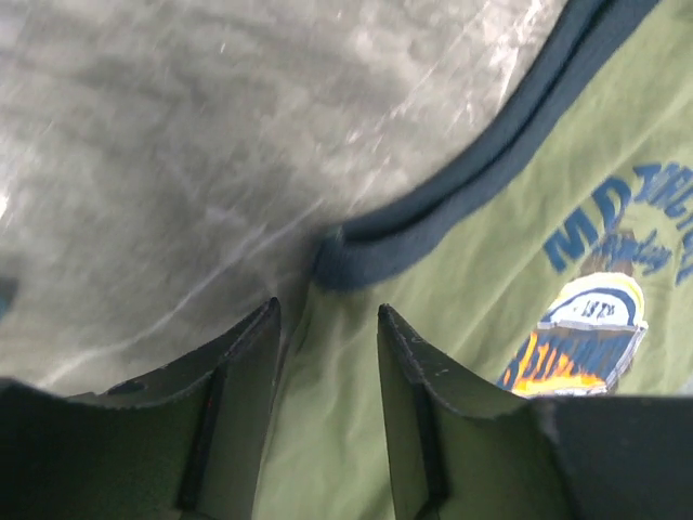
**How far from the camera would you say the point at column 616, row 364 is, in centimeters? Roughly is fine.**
Looks like 29 cm.

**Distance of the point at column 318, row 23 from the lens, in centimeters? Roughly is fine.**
12 cm.

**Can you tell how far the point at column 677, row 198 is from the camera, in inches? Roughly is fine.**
Its depth is about 9 in.

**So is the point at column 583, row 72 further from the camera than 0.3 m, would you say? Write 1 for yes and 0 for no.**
0

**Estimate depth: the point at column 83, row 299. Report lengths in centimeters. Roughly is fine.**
It's roughly 12 cm from the lens.

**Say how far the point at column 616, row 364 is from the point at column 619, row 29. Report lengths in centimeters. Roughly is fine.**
Just about 21 cm.

